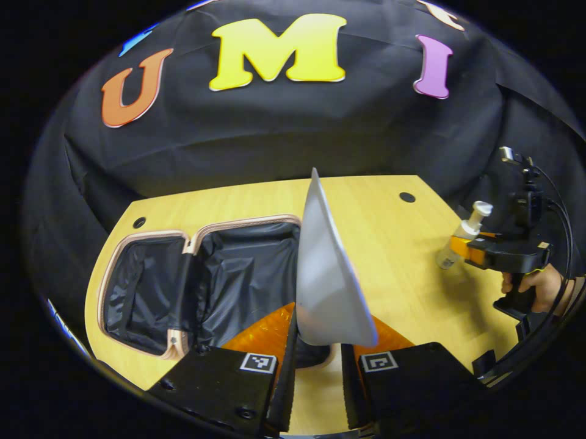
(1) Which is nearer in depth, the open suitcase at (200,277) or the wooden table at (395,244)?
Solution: The open suitcase
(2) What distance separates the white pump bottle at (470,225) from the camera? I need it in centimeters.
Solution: 24.1cm
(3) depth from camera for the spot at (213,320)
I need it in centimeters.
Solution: 25.9cm
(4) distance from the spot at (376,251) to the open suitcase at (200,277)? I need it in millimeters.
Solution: 349mm
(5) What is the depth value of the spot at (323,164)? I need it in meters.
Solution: 0.552m
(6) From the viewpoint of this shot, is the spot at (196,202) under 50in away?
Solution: Yes
